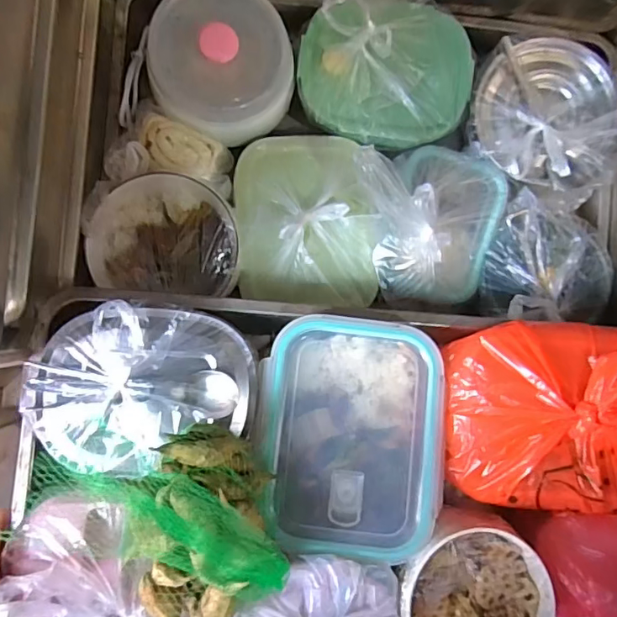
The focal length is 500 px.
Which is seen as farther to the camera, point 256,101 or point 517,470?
point 256,101

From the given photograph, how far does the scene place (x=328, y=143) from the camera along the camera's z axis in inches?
21.14

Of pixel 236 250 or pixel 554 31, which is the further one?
pixel 554 31

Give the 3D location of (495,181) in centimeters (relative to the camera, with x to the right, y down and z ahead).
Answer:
(21.0, -14.3, 56.2)

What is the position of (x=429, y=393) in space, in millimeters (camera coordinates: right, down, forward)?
(103, 72, 422)

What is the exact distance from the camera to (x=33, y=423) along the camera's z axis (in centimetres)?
39.7

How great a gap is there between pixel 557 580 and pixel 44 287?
1.659 feet

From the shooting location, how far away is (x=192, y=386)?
1.320 ft

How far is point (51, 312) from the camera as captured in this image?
1.410ft

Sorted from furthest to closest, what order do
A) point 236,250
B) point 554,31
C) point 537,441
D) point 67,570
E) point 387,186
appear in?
point 554,31 → point 236,250 → point 387,186 → point 537,441 → point 67,570

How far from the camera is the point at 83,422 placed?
1.293ft

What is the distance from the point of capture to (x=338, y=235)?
1.707ft

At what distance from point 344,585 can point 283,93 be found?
471 mm

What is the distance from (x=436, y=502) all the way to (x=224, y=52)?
466 mm

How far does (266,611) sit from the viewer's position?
14.78 inches

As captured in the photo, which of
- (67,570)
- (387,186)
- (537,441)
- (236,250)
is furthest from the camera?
(236,250)

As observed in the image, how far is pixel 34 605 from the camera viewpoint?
0.335 m

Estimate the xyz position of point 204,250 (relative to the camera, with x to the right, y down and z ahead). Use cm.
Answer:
(-10.6, -5.9, 51.1)

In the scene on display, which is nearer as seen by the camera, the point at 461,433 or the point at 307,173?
the point at 461,433

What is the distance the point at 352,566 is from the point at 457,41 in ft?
1.755

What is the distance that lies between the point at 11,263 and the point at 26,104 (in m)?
0.122

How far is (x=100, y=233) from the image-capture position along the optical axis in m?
0.493

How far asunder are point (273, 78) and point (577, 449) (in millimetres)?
458
